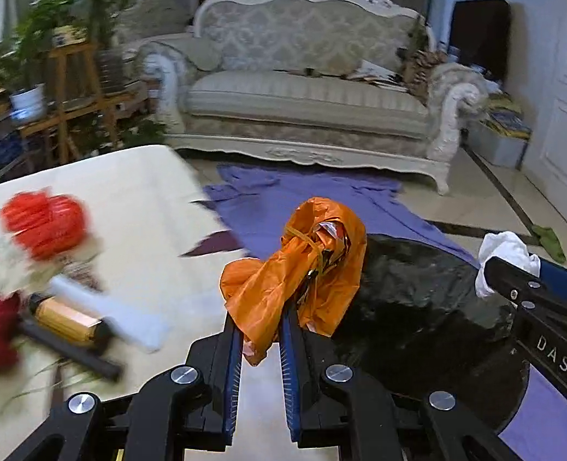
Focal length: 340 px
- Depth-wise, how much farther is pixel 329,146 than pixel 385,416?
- about 5 ft
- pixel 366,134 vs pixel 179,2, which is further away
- pixel 179,2
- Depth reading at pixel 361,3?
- about 6 ft
